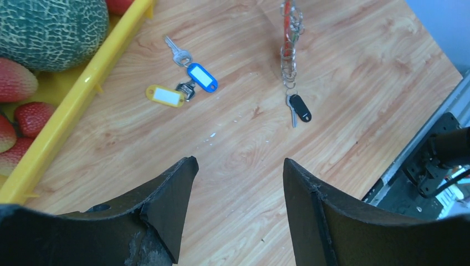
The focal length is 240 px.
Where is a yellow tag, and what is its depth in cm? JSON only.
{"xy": [168, 97], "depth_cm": 31.0}
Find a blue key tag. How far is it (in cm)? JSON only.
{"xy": [198, 73], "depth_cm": 33.0}
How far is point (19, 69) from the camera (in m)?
0.203
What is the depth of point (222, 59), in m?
0.355
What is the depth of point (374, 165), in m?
0.396
